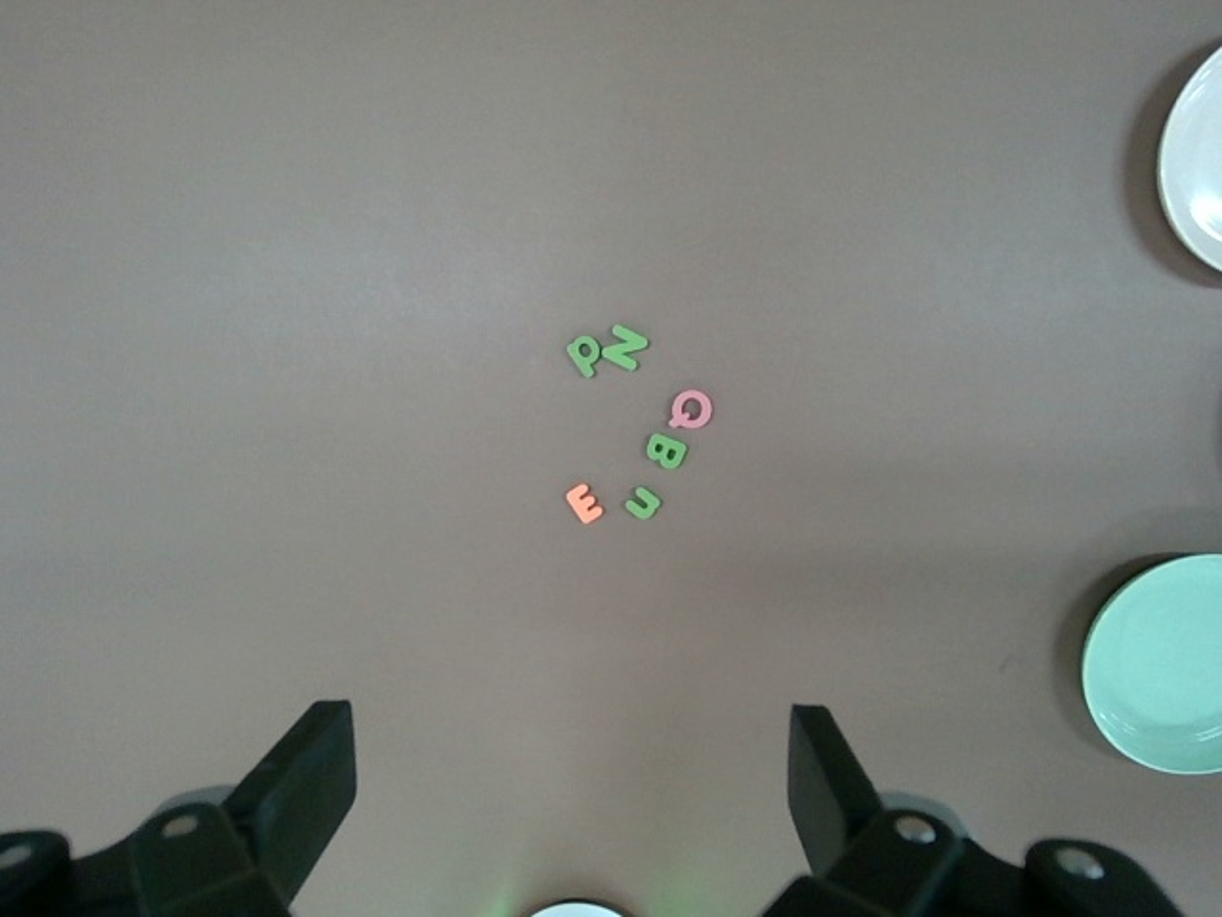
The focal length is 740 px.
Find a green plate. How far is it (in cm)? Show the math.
Pixel: (1152, 660)
Endpoints: (1152, 570), (1152, 767)
Size in pixels = 767 - 570 = 197 px
Actual size ≈ 17.4 cm
Depth = focal length × actual size / size in pixels = 740 × 17.4 / 197 = 65.4 cm
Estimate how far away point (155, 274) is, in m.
0.634
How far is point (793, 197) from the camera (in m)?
0.608
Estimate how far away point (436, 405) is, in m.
0.643
